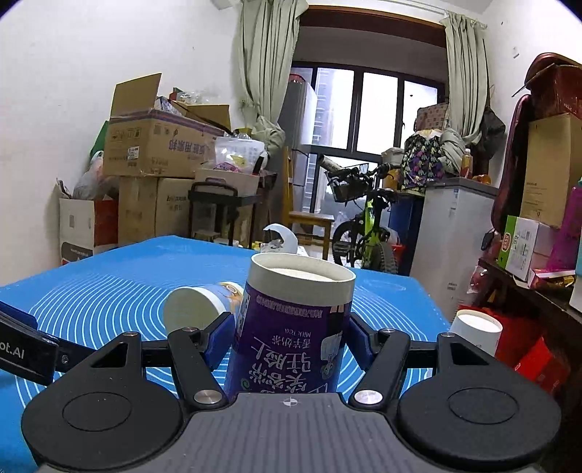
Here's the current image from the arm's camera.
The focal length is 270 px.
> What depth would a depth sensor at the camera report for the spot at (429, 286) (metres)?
1.37 m
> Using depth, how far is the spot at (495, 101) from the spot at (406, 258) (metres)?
1.41 m
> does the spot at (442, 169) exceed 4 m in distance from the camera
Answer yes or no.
No
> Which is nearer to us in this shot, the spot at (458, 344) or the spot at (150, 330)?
The spot at (458, 344)
